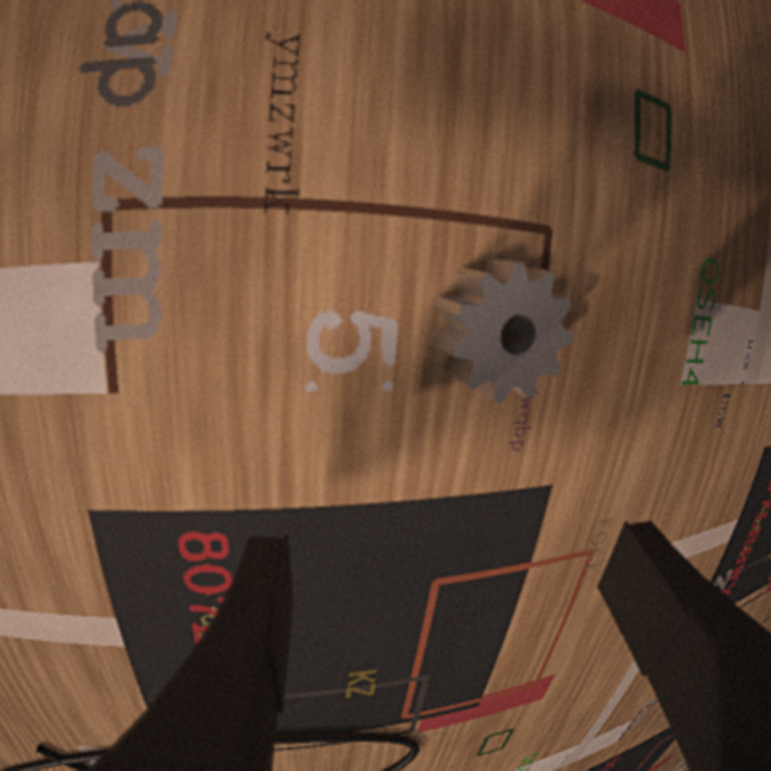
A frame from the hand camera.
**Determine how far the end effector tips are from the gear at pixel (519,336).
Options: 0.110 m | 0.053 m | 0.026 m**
0.053 m

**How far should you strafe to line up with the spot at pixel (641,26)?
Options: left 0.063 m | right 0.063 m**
right 0.063 m

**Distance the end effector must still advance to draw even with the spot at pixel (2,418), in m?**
0.021 m

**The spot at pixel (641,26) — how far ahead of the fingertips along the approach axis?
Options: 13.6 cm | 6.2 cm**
6.2 cm

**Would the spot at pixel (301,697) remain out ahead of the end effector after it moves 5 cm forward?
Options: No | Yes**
No

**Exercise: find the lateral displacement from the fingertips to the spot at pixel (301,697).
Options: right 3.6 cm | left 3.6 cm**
left 3.6 cm

